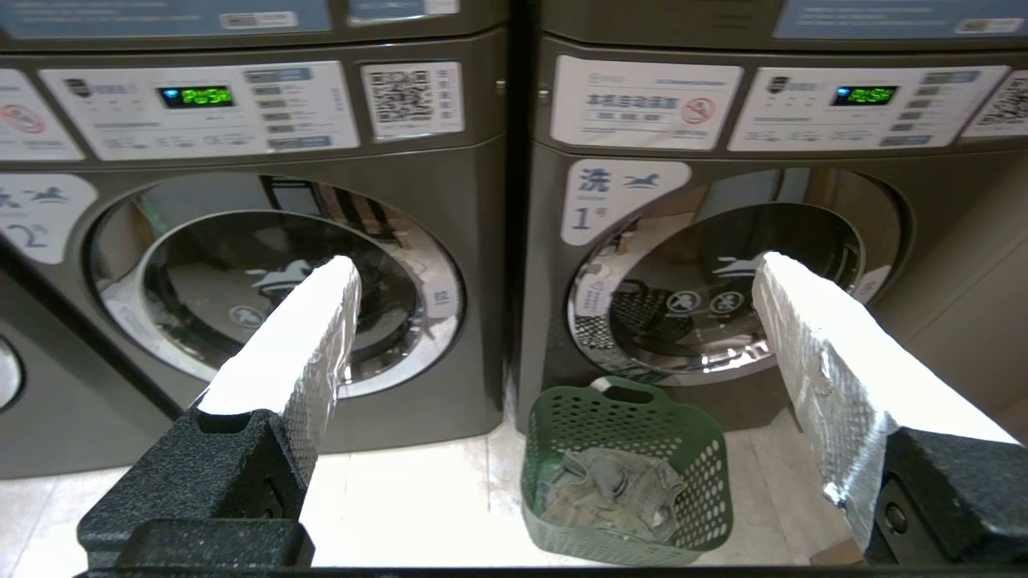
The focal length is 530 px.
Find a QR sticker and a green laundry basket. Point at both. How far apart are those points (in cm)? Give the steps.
QR sticker: pixel (415, 99), depth ~ 57.8 cm
Green laundry basket: pixel (658, 428), depth ~ 111.5 cm
Gap in the image plane ~ 65.6 cm
Depth gap = 111.5 - 57.8 = 53.7 cm
Total distance = sqrt(gap in the image plane**2 + depth gap**2) = sqrt(65.6**2 + 53.7**2) = 84.8 cm
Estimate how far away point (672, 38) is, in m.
0.521
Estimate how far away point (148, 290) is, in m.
0.768
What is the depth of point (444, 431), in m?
1.247
